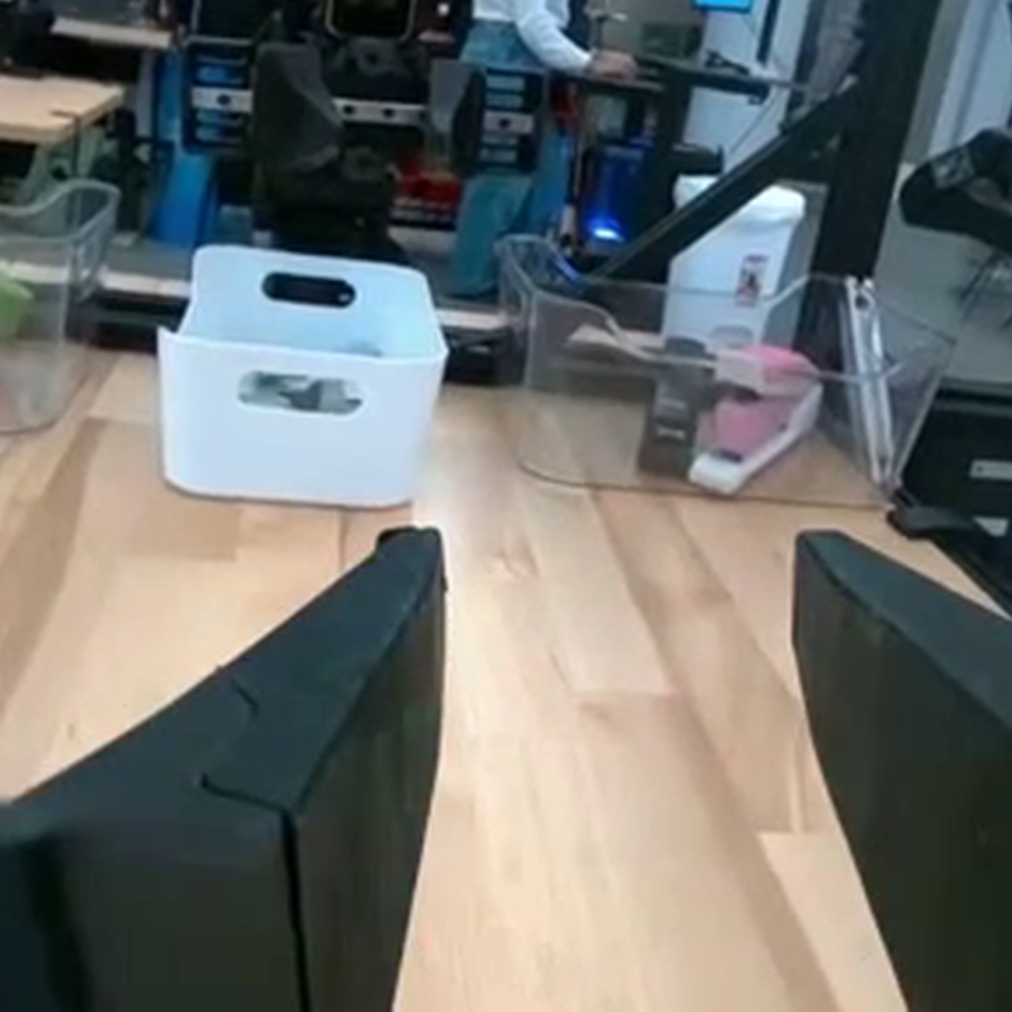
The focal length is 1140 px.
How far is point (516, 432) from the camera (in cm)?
64.8
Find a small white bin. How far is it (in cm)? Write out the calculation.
Position in the image: (299, 362)
Edge pixels: (164, 365), (435, 395)
Span in pixels = √((435 - 164)² + (395 - 365)²) = 273 px
Real span ≈ 12.7 cm
Depth = focal length · real span / span in pixels = 1140 · 12.7 / 273 = 53.0 cm
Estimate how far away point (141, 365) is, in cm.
71.0
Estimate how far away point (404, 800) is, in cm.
8.5
